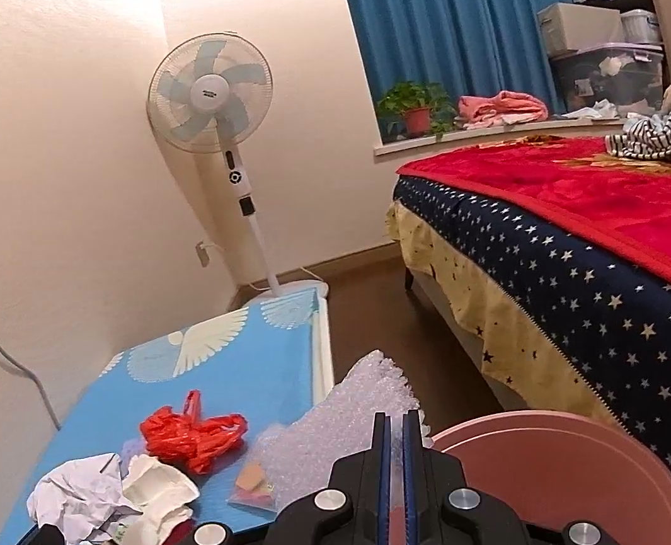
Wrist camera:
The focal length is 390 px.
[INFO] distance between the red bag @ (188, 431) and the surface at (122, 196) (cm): 80.6
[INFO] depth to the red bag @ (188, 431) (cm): 34.6
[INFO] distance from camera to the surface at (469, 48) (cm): 196.3
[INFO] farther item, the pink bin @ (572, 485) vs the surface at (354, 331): surface at (354, 331)
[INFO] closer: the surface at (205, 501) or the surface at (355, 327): surface at (205, 501)
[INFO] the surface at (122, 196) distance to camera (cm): 92.1
